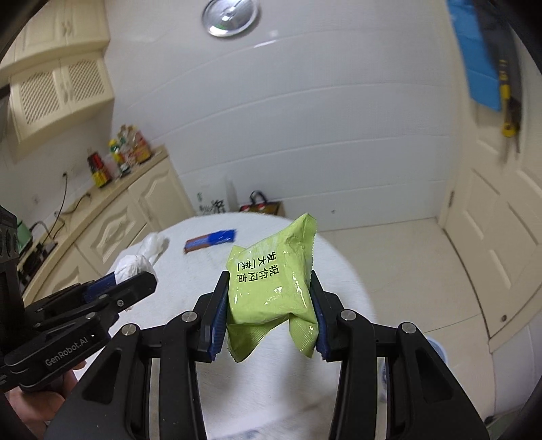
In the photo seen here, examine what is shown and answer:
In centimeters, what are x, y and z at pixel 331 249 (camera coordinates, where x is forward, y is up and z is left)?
(30.0, -4.2, -9.8)

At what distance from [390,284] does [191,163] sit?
4.302ft

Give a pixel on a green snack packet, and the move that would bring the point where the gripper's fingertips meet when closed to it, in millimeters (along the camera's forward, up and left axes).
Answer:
[271,290], offset (-40, 6, -1)

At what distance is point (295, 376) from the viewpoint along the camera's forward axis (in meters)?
0.17

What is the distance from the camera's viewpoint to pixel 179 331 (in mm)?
64

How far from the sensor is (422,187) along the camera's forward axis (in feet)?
3.31

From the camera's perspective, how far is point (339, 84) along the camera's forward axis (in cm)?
78.6

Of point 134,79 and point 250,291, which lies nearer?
point 250,291

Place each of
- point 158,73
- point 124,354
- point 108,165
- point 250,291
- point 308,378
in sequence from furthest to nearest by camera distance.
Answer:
point 108,165 > point 158,73 > point 308,378 > point 250,291 > point 124,354

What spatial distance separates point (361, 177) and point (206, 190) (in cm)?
89.7

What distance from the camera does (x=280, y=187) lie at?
119.5 centimetres

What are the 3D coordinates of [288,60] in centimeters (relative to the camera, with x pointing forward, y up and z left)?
(75.4, 75.3, -10.2)

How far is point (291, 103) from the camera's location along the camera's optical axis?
0.89 m

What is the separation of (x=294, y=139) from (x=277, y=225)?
0.77 m

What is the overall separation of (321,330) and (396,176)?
1.23 m

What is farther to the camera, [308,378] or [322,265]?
[322,265]

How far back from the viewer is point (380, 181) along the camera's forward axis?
1056 mm

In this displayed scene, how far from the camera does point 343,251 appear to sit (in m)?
1.16
